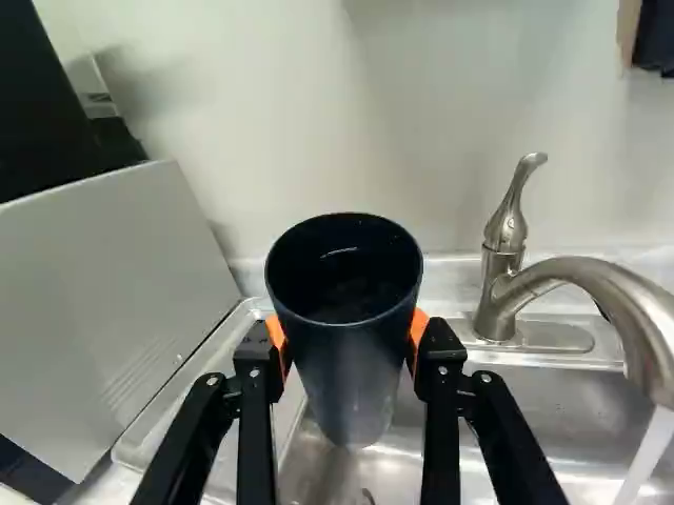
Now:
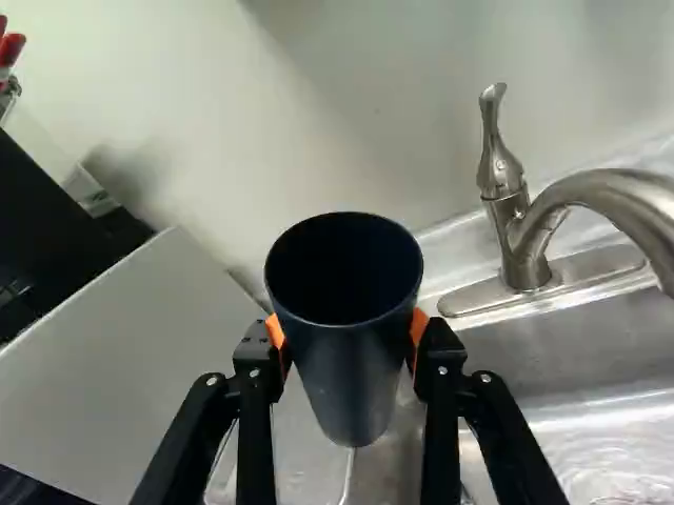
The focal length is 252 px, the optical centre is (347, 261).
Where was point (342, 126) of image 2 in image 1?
[380, 131]
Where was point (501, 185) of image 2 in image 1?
[504, 241]
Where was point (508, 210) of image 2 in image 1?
[501, 265]
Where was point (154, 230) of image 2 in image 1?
[147, 156]
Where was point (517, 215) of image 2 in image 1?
[508, 272]
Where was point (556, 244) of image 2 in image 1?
[527, 308]
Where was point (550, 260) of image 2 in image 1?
[517, 320]
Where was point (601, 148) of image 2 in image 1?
[588, 240]
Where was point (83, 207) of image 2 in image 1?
[81, 103]
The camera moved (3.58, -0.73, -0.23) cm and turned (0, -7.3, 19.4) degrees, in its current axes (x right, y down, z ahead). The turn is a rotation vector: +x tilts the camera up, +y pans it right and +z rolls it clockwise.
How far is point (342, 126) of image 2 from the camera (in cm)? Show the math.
Match in image 1: (380, 131)
Lens distortion: small
Without the rotation = (380, 131) rotated by (0, 7.3, -19.4) degrees = (366, 120)
Disparity in x = 366 - 342 = 24 px
Pixels from centre = 366 - 347 = 19 px
Depth = (focal length * move right - pixels from centre * move ahead) / disparity = (252 * 3.58 - 19 * (-0.23)) / 24 = (902.16 - (-4.37)) / 24 = 906.53 / 24 = 37.8 cm
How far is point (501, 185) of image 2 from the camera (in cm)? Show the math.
Match in image 1: (504, 241)
Lens distortion: small
Without the rotation = (504, 241) rotated by (0, 7.3, -19.4) degrees = (534, 178)
Disparity in x = 534 - 501 = 33 px
Pixels from centre = 534 - 347 = 187 px
Depth = (focal length * move right - pixels from centre * move ahead) / disparity = (252 * 3.58 - 187 * (-0.23)) / 33 = (902.16 - (-43.01)) / 33 = 945.17 / 33 = 28.6 cm
